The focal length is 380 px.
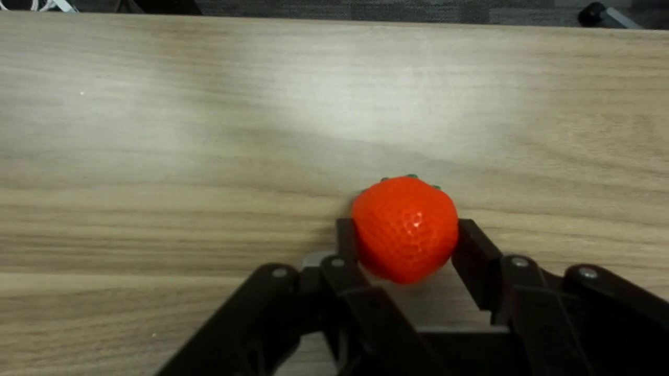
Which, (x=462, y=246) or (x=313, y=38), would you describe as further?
(x=313, y=38)

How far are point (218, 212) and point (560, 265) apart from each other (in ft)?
0.575

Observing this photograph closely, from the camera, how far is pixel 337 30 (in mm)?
188

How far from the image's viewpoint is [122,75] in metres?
0.181

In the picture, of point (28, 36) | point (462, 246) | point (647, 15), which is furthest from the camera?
point (647, 15)

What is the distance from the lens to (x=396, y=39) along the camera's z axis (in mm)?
190

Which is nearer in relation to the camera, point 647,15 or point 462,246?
point 462,246

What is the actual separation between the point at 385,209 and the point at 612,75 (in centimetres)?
14.6

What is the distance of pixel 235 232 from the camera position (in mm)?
186

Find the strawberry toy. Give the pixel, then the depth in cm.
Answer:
(405, 228), 14.9 cm

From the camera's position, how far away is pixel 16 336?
0.180 metres

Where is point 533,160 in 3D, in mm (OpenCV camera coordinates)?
(101, -15, 196)

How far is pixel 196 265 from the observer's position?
0.185m

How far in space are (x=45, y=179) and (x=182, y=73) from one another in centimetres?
8.1

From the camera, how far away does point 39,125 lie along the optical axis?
17.9cm

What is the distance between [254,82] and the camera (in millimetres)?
186

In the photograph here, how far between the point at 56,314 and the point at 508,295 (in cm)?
19.7

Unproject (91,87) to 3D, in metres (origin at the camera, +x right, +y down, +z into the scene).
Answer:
(-0.115, -0.048, 0.180)
